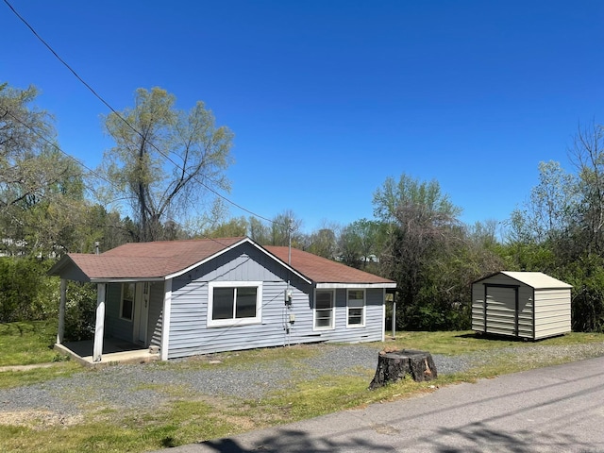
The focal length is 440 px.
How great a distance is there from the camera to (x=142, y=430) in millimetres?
5684

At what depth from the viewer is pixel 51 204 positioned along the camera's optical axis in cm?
1733

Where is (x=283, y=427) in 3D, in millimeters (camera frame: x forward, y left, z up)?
(5059, 212, -2319)

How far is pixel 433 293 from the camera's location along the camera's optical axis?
2188 centimetres

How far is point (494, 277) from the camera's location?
50.5ft

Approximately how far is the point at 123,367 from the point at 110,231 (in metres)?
19.6

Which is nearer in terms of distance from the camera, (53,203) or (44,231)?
(53,203)

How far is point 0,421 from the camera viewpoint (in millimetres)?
6246

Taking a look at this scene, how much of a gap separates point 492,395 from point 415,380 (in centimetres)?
118

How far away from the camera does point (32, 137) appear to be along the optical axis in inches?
758

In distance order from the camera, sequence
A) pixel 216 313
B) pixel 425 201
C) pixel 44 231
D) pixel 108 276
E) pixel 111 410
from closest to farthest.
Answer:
pixel 111 410 < pixel 108 276 < pixel 216 313 < pixel 44 231 < pixel 425 201

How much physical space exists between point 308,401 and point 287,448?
263 centimetres

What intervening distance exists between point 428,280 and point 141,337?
14.4 m

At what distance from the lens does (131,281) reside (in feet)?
36.4

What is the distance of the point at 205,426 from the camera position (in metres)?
5.67

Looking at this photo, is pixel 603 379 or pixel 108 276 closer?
pixel 603 379

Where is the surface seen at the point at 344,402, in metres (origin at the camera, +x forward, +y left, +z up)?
(6.33, -0.62, -2.53)

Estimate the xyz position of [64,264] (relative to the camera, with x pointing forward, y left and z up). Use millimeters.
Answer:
(12617, 6814, -1097)

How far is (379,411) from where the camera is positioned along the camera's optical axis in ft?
18.5

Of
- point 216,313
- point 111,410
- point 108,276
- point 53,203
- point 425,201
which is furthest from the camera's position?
point 425,201

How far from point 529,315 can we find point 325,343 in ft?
22.4

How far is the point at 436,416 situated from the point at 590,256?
17059 millimetres

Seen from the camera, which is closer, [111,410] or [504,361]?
[111,410]
